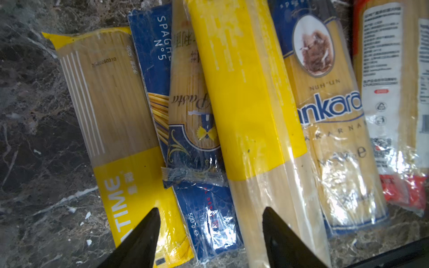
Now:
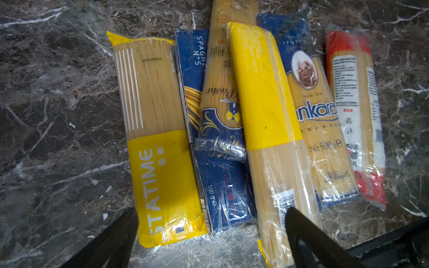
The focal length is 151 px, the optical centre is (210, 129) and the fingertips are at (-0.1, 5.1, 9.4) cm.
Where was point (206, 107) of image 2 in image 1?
[172, 124]
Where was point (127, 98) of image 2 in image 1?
[82, 118]
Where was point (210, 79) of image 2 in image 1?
[174, 82]
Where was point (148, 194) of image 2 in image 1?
[121, 228]
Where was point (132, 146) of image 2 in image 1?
[97, 174]
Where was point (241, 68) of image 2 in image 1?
[208, 67]
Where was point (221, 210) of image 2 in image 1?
[204, 240]
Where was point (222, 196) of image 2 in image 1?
[205, 224]
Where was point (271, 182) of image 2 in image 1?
[260, 216]
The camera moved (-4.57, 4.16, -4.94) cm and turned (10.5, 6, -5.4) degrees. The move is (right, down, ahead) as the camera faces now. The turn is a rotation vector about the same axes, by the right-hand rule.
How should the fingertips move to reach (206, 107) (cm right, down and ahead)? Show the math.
Match in image 1: (172, 124)
Lens distortion: small
With the camera's turn undone = (172, 124) rotated by (-10.5, -6, 5.4) degrees = (154, 148)
Parallax in x = 154 − 206 = -52 px
Pixels from centre = 154 − 210 = -56 px
Depth = (focal length × move right − pixels from centre × move ahead) ÷ parallax = (151 × (-4.57) − (-56) × (-4.94)) ÷ (-52) = (-690.07 − 276.64) ÷ (-52) = -966.71 ÷ (-52) = 18.6 cm
Right of the camera ≈ -0.5 cm
Down from the camera ≈ -2.5 cm
From the fingertips = (right, down, depth) − fingertips = (-0.5, -2.5, 18.6) − (-0.1, 5.1, 9.4) = (-0.4, -7.6, 9.2) cm
Between the fingers? no
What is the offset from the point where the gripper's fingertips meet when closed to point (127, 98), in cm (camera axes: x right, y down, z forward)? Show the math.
Match in image 1: (82, 118)
Lens distortion: small
With the camera's turn undone = (82, 118) rotated by (-10.5, -6, 5.4) degrees = (53, 132)
Parallax in x = 53 − 127 = -74 px
Pixels from centre = 53 − 210 = -157 px
Depth = (focal length × move right − pixels from centre × move ahead) ÷ parallax = (151 × (-4.57) − (-157) × (-4.94)) ÷ (-74) = (-690.07 − 775.58) ÷ (-74) = -1465.65 ÷ (-74) = 19.8 cm
Right of the camera ≈ -10.8 cm
Down from the camera ≈ -3.8 cm
From the fingertips = (right, down, depth) − fingertips = (-10.8, -3.8, 19.8) − (-0.1, 5.1, 9.4) = (-10.7, -8.9, 10.4) cm
Between the fingers? no
